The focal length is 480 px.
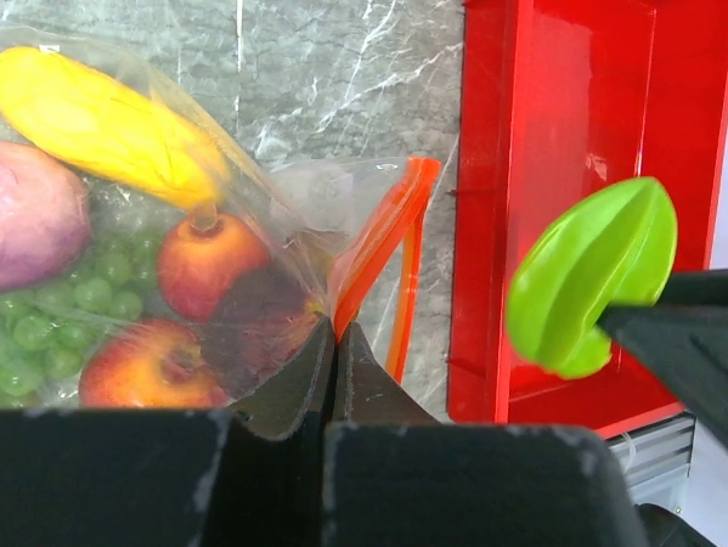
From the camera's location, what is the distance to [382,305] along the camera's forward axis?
1.249 ft

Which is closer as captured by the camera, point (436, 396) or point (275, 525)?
point (275, 525)

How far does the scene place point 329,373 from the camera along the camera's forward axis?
0.342 feet

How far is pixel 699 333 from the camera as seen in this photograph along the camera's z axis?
0.192 m

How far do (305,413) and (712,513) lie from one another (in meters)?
0.830

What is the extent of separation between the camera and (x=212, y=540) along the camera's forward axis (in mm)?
35

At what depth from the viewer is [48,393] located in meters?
0.258

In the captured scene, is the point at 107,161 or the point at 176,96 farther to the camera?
the point at 176,96

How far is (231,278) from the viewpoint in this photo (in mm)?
267

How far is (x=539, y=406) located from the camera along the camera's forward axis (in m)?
0.462

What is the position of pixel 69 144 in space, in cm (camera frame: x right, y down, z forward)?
(-14.1, -6.2, 22.5)

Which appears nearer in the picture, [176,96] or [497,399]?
[176,96]

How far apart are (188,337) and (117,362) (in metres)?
0.039

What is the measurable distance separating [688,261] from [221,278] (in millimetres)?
464

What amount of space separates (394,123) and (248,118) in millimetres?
114

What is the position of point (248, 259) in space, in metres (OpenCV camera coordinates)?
(-0.065, -0.008, 0.266)

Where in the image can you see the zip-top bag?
[293,204]

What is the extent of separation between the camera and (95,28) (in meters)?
0.261
